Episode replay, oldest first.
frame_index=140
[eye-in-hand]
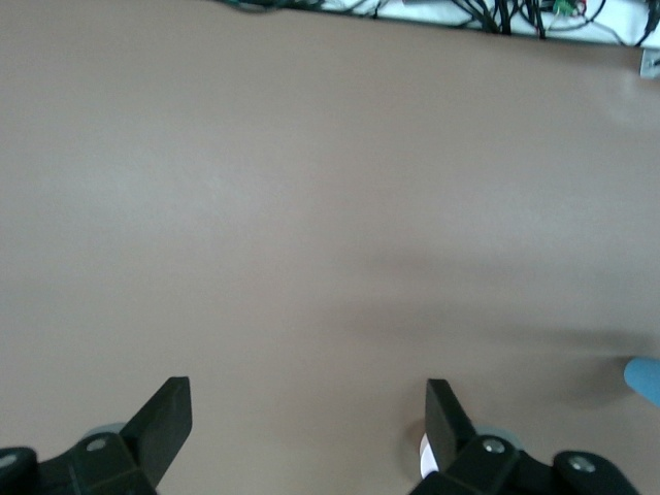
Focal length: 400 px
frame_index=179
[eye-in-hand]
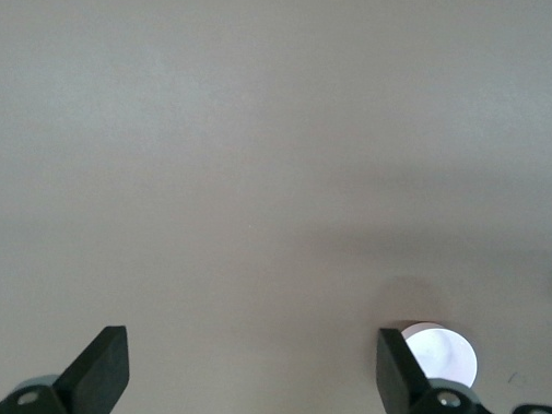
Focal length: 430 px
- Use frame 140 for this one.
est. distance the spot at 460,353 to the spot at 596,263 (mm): 262
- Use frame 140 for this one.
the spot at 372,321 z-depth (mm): 624
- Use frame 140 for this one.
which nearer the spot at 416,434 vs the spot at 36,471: spot at 36,471
